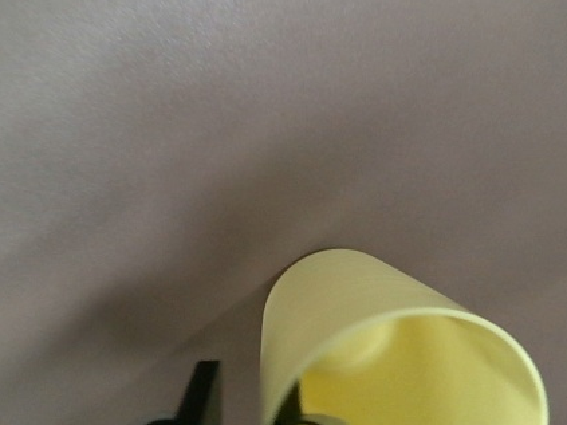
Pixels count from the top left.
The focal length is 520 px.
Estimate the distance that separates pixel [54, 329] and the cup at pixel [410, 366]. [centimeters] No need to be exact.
13 cm
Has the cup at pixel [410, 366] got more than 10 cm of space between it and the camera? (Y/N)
Y
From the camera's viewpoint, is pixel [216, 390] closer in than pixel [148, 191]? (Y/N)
Y
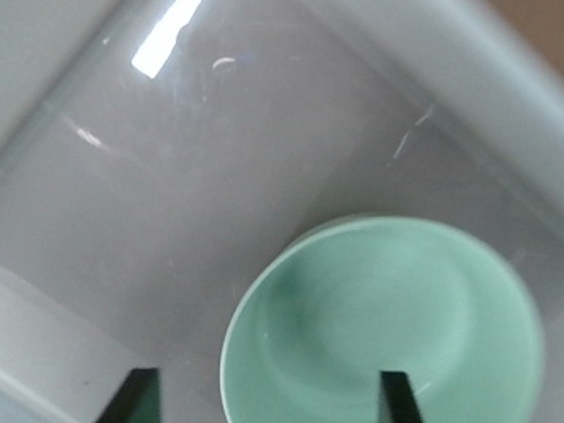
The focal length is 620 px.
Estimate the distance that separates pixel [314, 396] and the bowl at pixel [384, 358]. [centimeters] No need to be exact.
4 cm
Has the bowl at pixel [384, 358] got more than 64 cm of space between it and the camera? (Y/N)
N
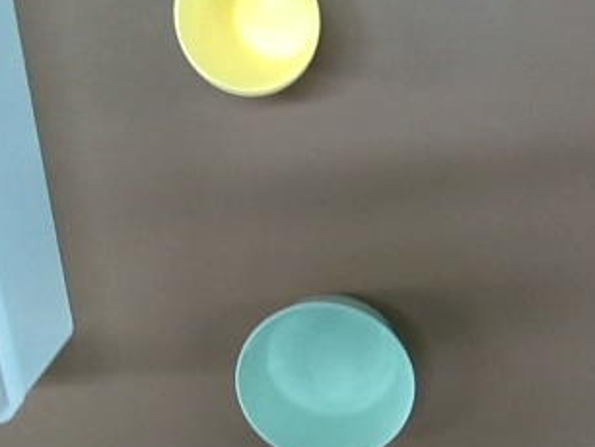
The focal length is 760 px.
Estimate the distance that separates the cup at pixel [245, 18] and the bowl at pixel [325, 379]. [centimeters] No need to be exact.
26 cm
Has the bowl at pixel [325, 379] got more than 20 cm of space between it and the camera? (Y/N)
Y
